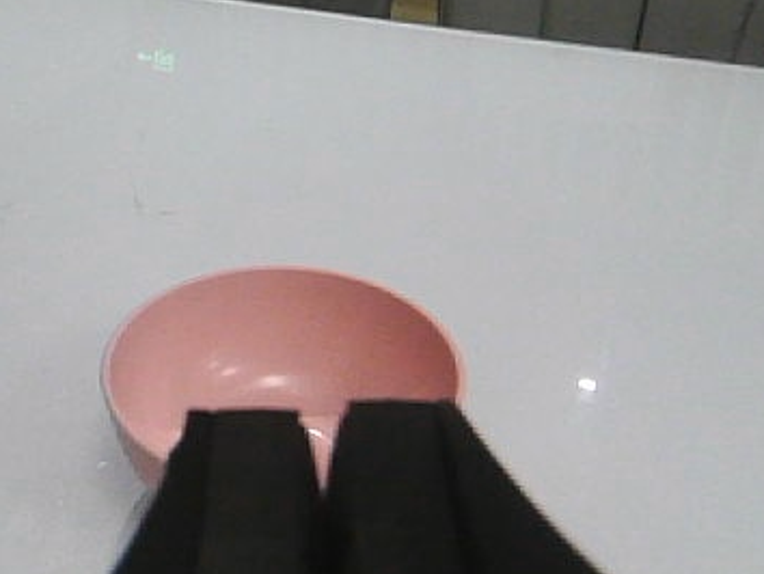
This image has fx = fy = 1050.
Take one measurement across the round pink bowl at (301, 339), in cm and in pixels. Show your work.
Real size ≈ 13.4 cm
Edges: (102, 380), (460, 366)
Apparent size = sqrt((460 - 102)^2 + (380 - 366)^2) = 358 px
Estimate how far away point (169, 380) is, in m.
0.433
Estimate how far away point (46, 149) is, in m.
0.685
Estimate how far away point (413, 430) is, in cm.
10.8
